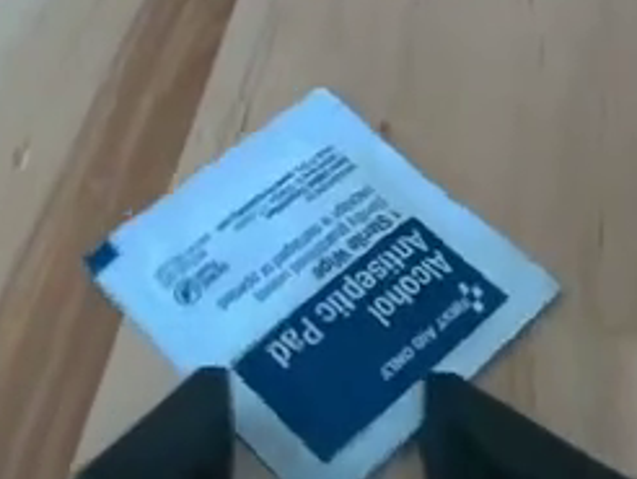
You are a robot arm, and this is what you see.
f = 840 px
The scene depth at the white-and-blue alcohol packet at x=304, y=275 is 99 mm.
The real width of the white-and-blue alcohol packet at x=304, y=275 is roughly 37 mm.
